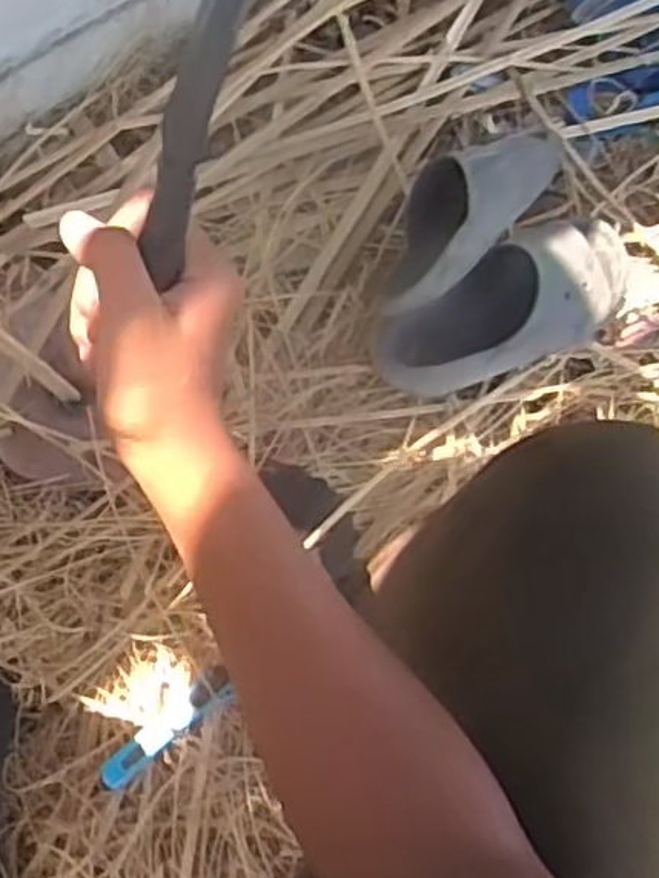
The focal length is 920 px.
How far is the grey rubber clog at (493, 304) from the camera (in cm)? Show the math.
Opposite edges: (374, 357), (629, 258)
Actual span: about 27.8 cm
Apparent span = sqrt((629 - 374)^2 + (357 - 258)^2) = 274 px
Distance = focal length * actual span / apparent span = 920 * 27.8 / 274 = 93.3 cm
